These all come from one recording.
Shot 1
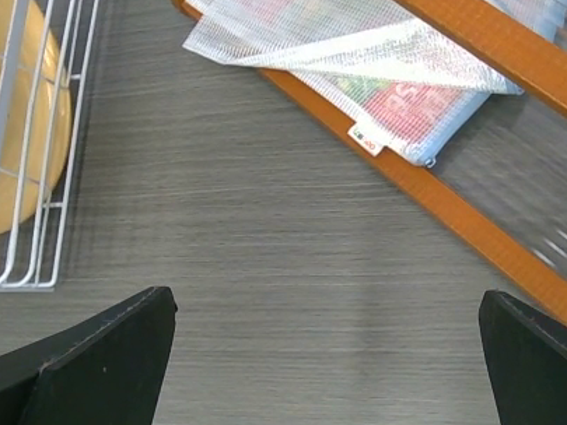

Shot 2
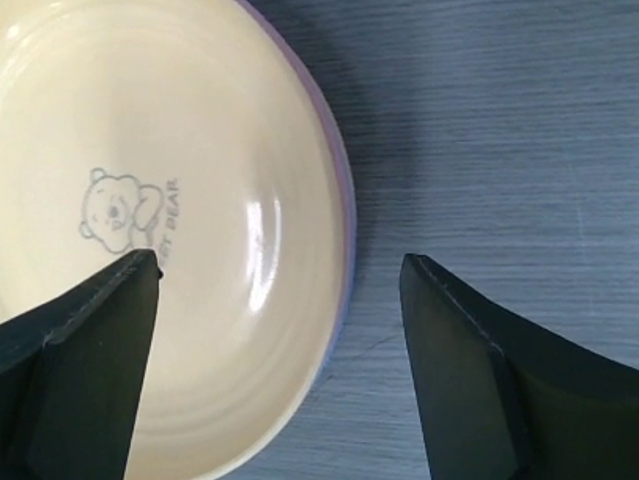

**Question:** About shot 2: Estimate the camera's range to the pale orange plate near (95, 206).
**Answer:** about 0.252 m

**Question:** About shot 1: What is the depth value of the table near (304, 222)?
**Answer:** about 0.398 m

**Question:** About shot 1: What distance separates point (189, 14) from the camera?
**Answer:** about 0.450 m

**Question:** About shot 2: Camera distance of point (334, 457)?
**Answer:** about 0.277 m

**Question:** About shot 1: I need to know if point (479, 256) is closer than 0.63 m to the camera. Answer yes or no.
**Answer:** yes

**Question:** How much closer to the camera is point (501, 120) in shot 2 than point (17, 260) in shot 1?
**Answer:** 0.227 m

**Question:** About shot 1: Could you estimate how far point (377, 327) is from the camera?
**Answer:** about 0.362 m

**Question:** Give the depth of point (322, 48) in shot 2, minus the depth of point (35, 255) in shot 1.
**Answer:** -0.176 m

